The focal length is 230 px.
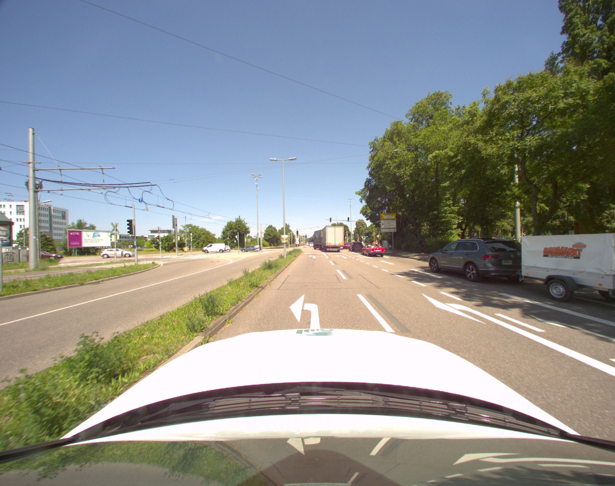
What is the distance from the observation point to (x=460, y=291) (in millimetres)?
6985

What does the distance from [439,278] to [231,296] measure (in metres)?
8.08

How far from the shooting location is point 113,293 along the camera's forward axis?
799 cm

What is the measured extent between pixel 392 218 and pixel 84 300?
33.3 m

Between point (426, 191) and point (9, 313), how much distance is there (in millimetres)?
29362

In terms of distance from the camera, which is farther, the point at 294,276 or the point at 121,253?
the point at 121,253

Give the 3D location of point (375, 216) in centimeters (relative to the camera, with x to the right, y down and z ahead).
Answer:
(1149, -449, 4119)

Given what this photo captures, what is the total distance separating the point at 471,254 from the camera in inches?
348

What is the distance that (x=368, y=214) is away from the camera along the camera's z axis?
127 feet

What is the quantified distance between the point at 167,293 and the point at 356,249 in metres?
31.6

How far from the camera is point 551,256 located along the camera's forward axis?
6187 mm

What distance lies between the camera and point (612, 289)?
196 inches

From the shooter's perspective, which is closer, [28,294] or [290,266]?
[28,294]

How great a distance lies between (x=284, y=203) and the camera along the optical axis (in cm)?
2012

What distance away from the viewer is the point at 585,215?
23347 mm

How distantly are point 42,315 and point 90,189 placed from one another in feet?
51.2

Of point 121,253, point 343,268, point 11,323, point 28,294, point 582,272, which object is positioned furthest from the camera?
point 121,253

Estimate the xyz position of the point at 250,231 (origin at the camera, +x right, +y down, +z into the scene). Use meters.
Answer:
(-21.01, -3.58, 78.97)

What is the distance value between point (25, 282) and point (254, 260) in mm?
13275

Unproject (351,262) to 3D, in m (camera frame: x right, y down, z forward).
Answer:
(2.90, 1.53, 16.96)

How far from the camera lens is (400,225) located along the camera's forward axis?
37284mm

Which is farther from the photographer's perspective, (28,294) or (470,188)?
(470,188)

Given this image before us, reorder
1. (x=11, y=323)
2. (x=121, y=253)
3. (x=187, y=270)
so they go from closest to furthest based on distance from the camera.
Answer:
(x=11, y=323) → (x=187, y=270) → (x=121, y=253)
